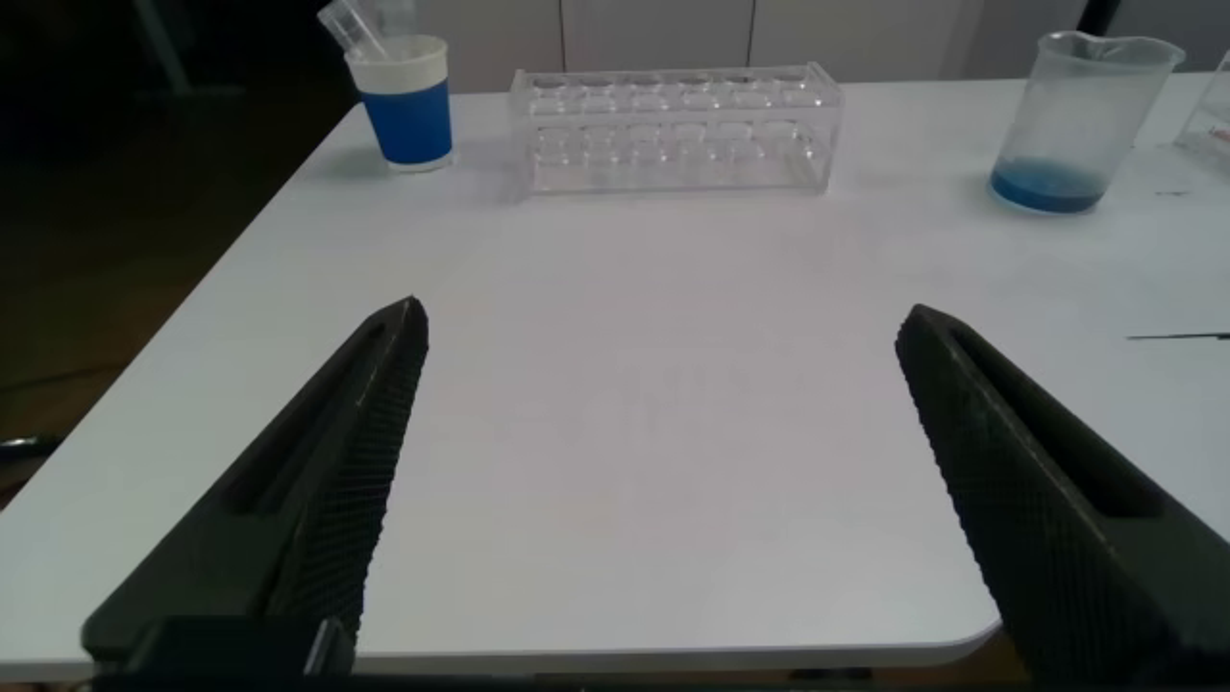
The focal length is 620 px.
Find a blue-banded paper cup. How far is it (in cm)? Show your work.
Pixel: (404, 83)
Edges: (392, 40), (438, 167)
Size in the image = √((438 - 392)² + (167 - 40)²) = 135 px
Physical size ≈ 10.4 cm
Distance from the camera = focal length · physical size / size in the image = 620 · 10.4 / 135 = 47.8 cm
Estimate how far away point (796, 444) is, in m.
0.286
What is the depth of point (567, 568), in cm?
24.2
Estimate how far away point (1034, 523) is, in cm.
7.8
